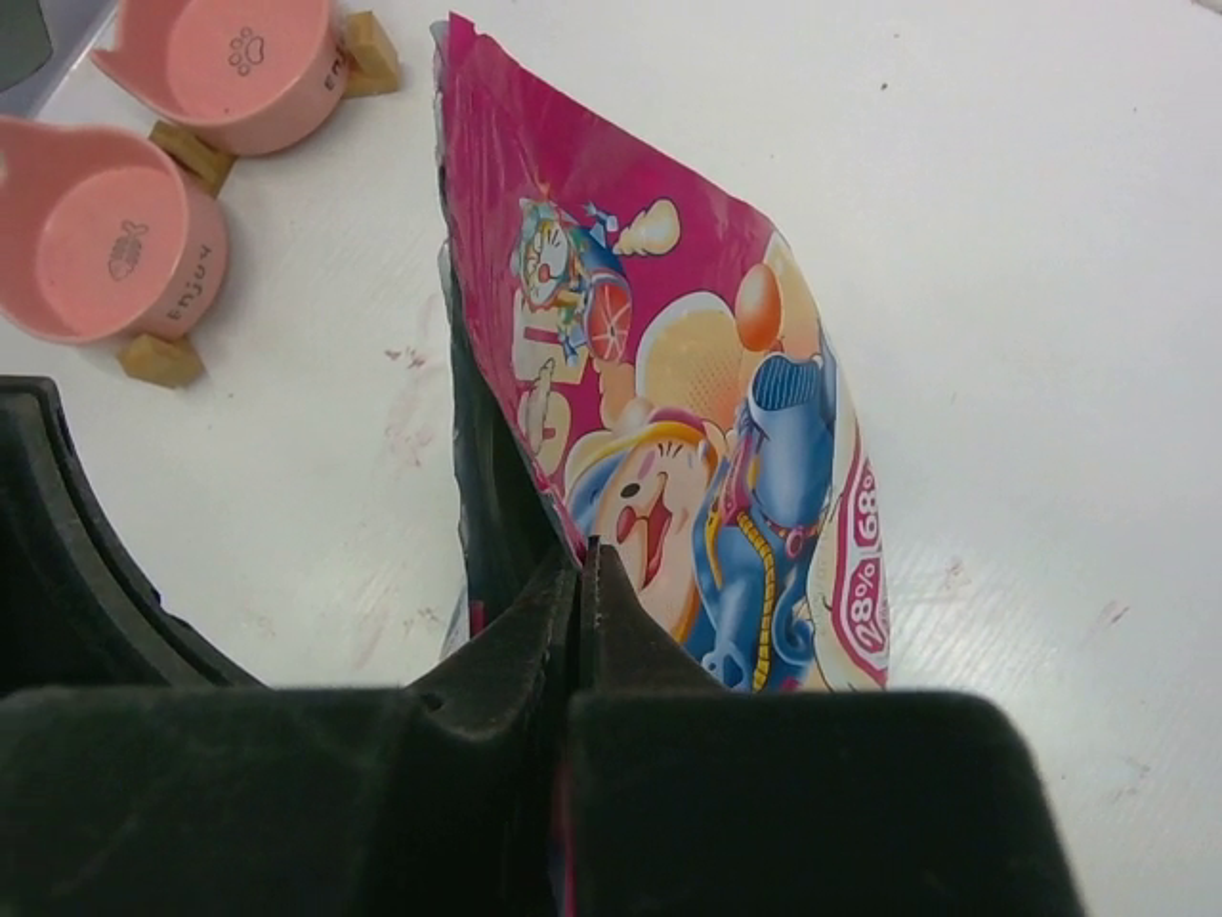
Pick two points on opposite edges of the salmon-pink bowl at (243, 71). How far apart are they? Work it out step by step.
Actual size ≈ 13.0 cm
Edge pixels: (109, 78), (346, 78)
Apparent size = 346 - 109 = 237 px
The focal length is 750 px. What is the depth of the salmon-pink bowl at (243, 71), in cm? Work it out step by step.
Distance = focal length * actual size / apparent size = 750 * 13.0 / 237 = 41.1 cm
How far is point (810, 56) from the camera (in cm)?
43.7
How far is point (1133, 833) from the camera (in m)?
0.371
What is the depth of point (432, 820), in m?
0.042
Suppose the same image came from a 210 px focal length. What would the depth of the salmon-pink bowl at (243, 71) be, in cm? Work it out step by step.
Distance = focal length * actual size / apparent size = 210 * 13.0 / 237 = 11.5 cm
